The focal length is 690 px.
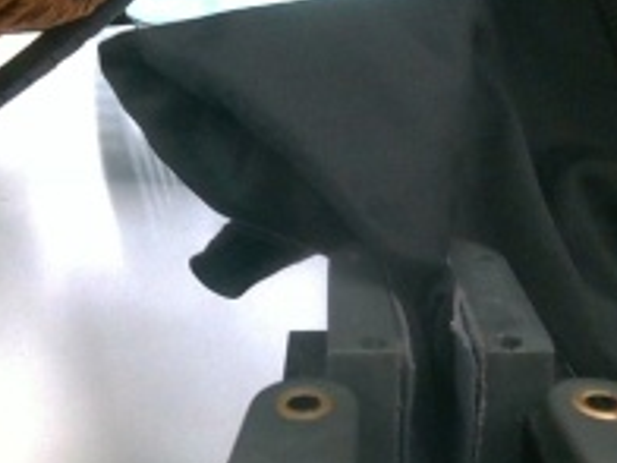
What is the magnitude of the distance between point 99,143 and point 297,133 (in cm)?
26.6

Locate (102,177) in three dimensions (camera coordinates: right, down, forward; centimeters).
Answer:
(-9.6, -2.5, 32.8)

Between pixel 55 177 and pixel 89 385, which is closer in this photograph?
pixel 89 385

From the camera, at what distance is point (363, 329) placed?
8.1 cm

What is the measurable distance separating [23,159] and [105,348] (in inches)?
5.06

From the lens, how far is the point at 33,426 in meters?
0.23

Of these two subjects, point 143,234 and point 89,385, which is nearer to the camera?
point 89,385

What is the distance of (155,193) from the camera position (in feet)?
1.05

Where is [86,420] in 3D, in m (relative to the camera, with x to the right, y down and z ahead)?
(-0.075, 0.065, 0.236)

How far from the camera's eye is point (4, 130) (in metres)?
0.36

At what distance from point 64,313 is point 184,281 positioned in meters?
0.05

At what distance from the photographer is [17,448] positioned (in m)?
0.23

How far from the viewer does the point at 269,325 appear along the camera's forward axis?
26.5 centimetres

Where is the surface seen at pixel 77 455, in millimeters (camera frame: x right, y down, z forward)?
(-76, 74, 226)

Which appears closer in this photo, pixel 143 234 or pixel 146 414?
pixel 146 414

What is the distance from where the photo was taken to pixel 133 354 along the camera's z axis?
256 mm

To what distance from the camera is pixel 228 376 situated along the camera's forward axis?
248 mm

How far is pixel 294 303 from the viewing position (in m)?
0.27

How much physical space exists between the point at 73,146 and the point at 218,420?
17.7 centimetres

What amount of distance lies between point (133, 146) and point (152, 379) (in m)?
0.14
